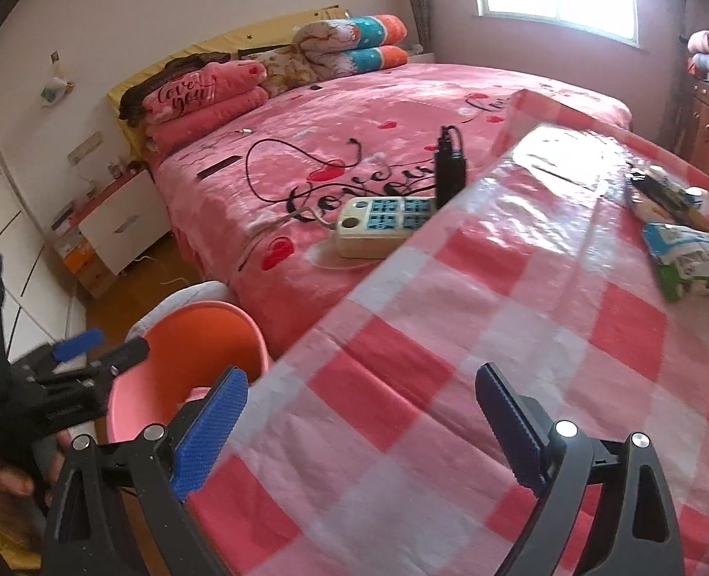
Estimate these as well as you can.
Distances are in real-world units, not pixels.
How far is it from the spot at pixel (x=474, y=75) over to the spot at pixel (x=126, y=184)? 71.6 inches
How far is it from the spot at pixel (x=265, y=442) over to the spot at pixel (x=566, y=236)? 9.3 inches
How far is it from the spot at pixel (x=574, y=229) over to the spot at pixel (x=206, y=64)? 66.6 inches
